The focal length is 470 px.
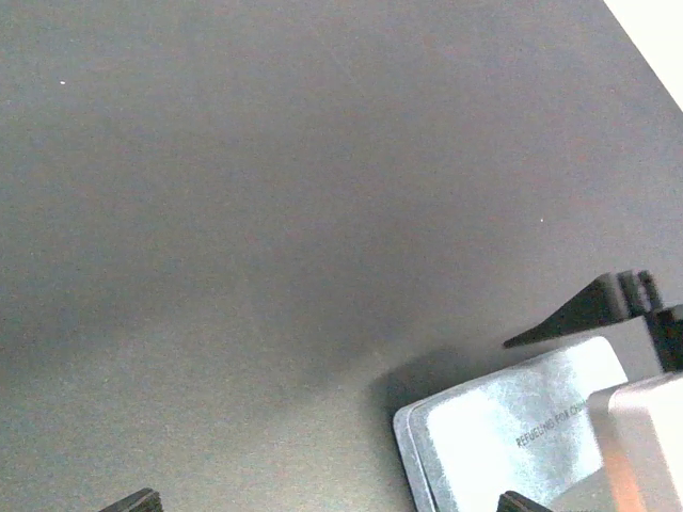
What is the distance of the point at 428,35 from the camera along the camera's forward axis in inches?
15.21

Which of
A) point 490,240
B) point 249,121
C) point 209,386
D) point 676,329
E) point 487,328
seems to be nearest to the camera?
point 676,329

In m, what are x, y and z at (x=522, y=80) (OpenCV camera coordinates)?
(0.165, -0.161, 0.428)

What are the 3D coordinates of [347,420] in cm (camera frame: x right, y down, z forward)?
(0.3, 8.4, 23.7)

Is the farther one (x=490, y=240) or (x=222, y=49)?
(x=490, y=240)

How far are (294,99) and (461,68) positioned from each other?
17.2 centimetres

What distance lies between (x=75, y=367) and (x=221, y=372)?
0.06 meters

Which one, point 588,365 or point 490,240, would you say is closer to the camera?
point 588,365

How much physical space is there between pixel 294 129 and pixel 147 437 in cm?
18.9

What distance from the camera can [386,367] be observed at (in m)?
0.26

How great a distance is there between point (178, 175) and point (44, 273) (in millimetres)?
80

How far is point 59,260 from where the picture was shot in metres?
0.20

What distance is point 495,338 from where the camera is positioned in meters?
0.30

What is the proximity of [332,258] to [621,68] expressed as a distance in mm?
476

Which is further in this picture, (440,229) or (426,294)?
(440,229)

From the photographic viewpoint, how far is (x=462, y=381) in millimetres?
279

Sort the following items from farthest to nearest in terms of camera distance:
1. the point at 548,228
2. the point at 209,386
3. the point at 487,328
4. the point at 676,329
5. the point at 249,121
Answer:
the point at 548,228 → the point at 487,328 → the point at 249,121 → the point at 209,386 → the point at 676,329

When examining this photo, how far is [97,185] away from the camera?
0.721 feet

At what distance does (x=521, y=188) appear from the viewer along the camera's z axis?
0.37m

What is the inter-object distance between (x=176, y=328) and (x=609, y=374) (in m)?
0.26

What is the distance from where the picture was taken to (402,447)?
23.7cm

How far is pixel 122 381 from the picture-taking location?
19.6cm

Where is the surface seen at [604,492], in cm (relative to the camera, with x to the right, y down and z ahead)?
(16.9, 15.2, 29.8)
